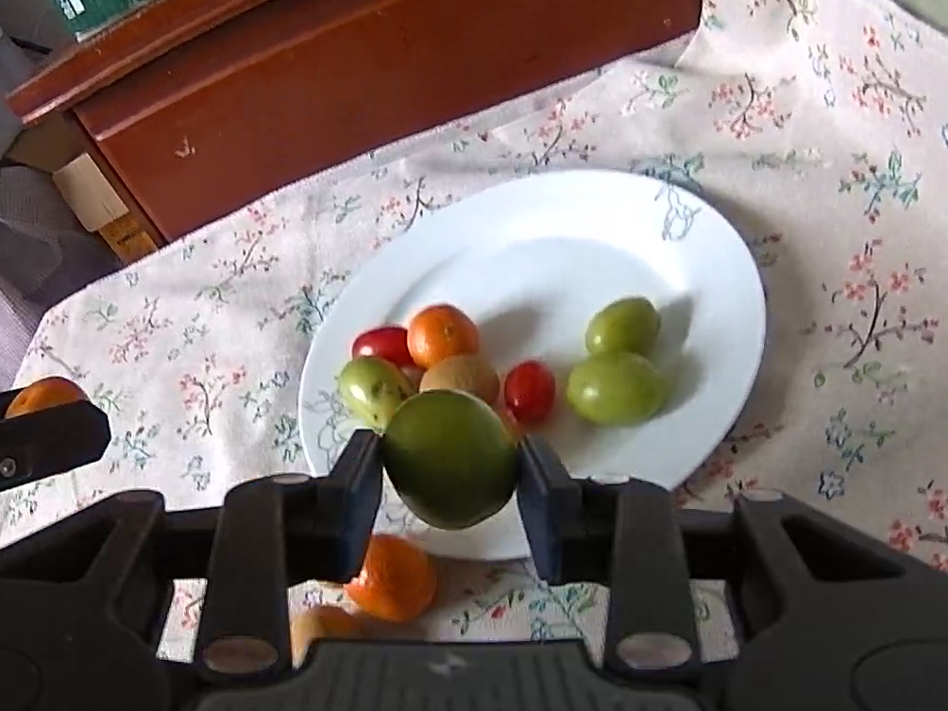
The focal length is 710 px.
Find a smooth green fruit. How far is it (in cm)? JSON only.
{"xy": [631, 323], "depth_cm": 26.2}
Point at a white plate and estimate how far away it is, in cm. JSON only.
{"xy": [531, 255], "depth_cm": 34.1}
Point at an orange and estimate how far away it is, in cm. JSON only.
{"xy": [395, 587], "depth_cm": 21.6}
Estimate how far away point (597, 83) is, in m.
0.41
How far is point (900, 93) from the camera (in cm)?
25.1
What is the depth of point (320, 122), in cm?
43.7
